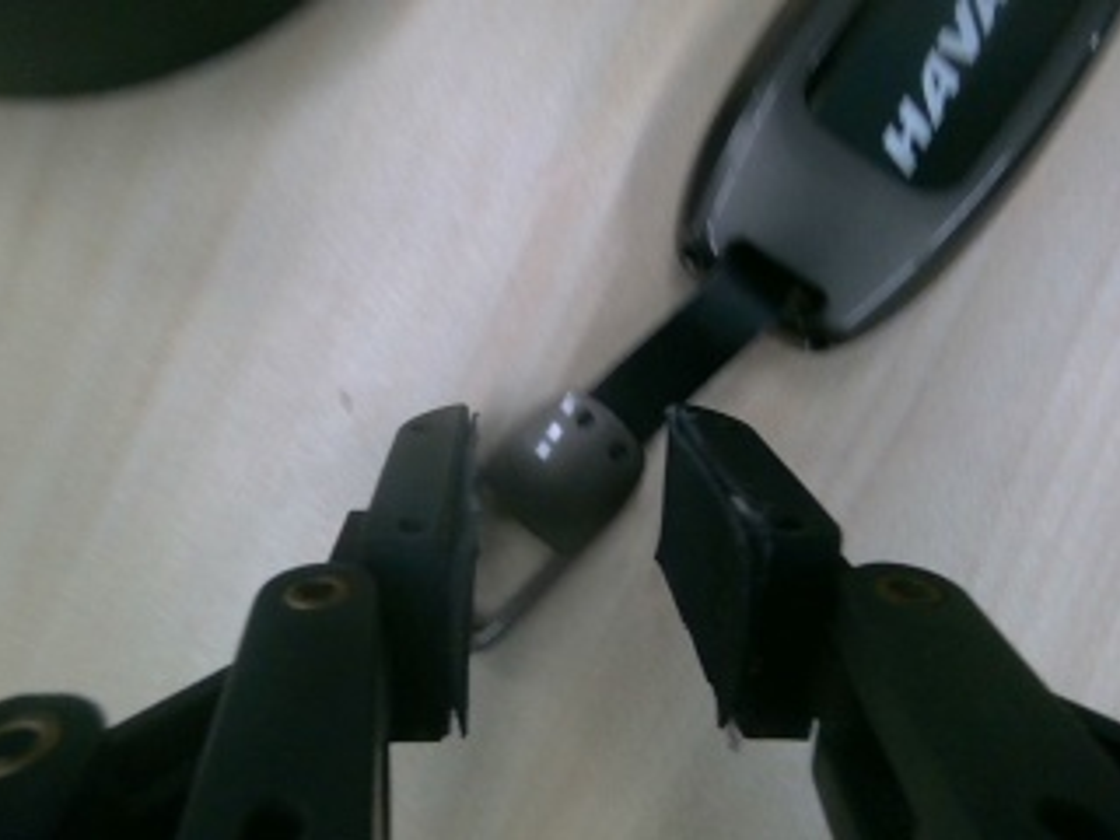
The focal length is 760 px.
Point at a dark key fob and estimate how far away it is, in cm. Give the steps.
Position in the image: (897, 96)
Edges: (767, 42), (995, 192)
Span in the image = sqrt((995 - 767)^2 + (192 - 42)^2) = 273 px
Physical span ≈ 3.7 cm
Distance from the camera = focal length * physical span / span in the image = 760 * 3.7 / 273 = 10.3 cm
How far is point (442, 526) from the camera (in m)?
0.07
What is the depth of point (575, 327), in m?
0.12
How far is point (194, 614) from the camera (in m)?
0.12
